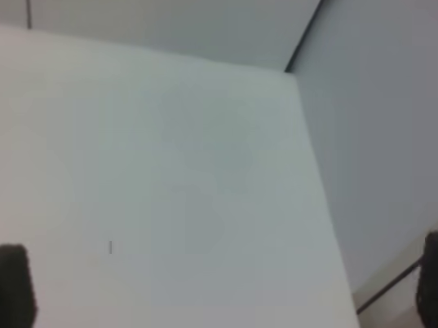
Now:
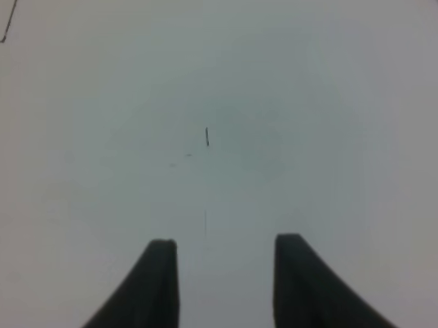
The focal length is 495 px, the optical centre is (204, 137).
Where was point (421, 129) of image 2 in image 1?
[275, 258]
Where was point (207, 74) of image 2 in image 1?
[113, 191]
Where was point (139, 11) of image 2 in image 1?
[64, 123]
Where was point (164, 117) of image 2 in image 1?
[70, 229]
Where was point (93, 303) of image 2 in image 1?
out of view
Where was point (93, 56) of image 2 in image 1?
[16, 163]
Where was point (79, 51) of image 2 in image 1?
[4, 157]
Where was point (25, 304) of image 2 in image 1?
out of view
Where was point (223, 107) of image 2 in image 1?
[122, 224]
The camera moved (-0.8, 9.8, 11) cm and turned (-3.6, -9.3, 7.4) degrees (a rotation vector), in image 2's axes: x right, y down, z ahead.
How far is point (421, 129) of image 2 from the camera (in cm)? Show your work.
Same point in image 1: (275, 258)
Lens distortion: small
With the camera's turn undone = (275, 258) rotated by (3.6, 9.3, -7.4) degrees = (372, 214)
Shift in y = 214 - 129 = 85 px
Pixels from centre = 214 - 137 = 77 px
Depth = (focal length * move down - pixels from centre * move ahead) / shift = (495 * 9.8 - 77 * 11) / 85 = (4851 - 847) / 85 = 4004 / 85 = 47.1 cm
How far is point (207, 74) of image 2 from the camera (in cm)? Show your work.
Same point in image 1: (113, 191)
Lens distortion: small
With the camera's turn undone = (113, 191) rotated by (3.6, 9.3, -7.4) degrees = (200, 165)
Shift in y = 165 - 74 = 91 px
Pixels from centre = 165 - 137 = 28 px
Depth = (focal length * move down - pixels from centre * move ahead) / shift = (495 * 9.8 - 28 * 11) / 91 = (4851 - 308) / 91 = 4543 / 91 = 49.9 cm
